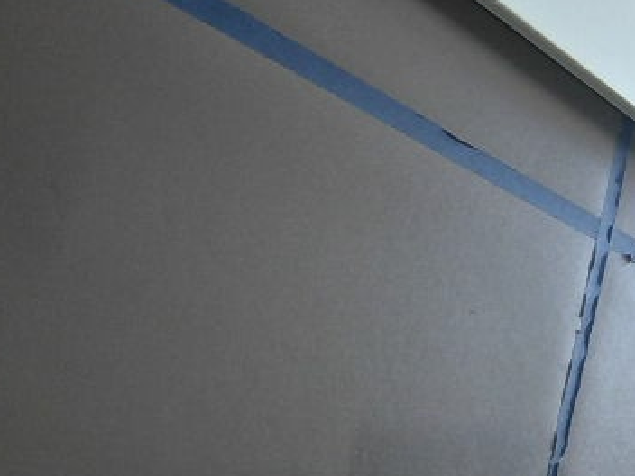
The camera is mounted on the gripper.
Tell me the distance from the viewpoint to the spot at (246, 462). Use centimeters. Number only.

26.7

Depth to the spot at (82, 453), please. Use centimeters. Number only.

23.9

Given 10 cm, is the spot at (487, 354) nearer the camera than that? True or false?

False

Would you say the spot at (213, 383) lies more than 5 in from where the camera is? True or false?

True

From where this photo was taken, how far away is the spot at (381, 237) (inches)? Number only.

11.8

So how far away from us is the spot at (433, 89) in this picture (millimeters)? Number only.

317

